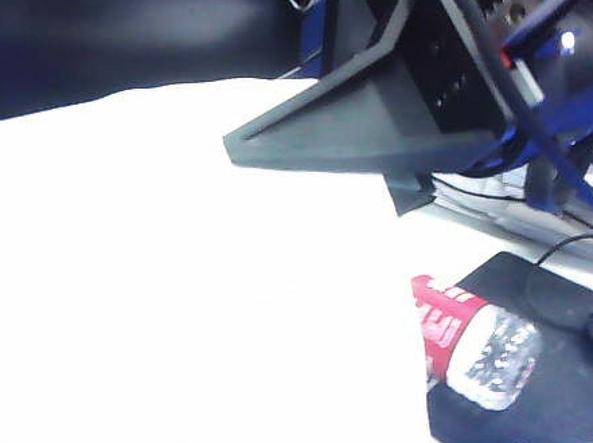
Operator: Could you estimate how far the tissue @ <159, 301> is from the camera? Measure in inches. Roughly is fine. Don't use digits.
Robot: Seven inches
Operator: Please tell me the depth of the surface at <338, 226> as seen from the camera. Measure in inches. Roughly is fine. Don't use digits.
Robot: Eight inches
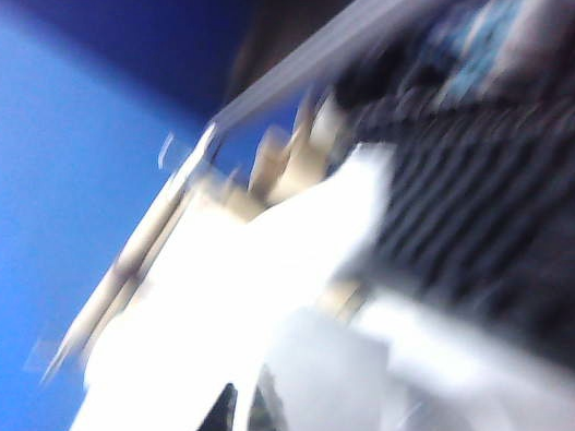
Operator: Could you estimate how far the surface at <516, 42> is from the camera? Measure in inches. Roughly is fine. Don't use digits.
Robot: Twelve inches
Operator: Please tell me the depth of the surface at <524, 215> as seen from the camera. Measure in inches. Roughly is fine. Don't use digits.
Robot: Eight inches
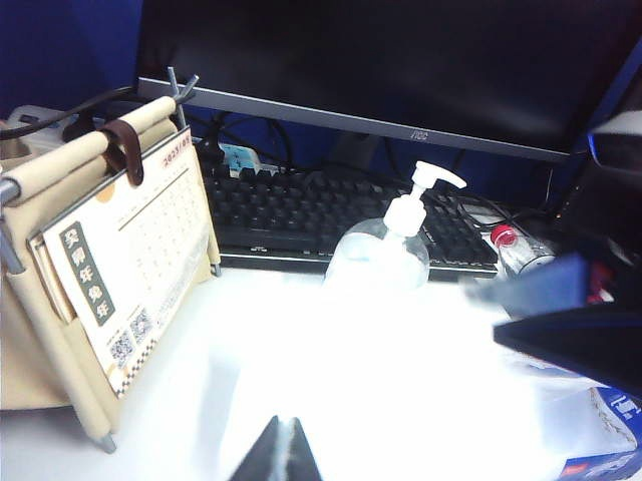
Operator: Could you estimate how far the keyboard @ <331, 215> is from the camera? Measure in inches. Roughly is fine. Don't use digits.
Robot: Twenty inches
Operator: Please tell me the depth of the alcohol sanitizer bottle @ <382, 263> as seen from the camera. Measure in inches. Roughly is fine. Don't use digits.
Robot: Fifteen inches
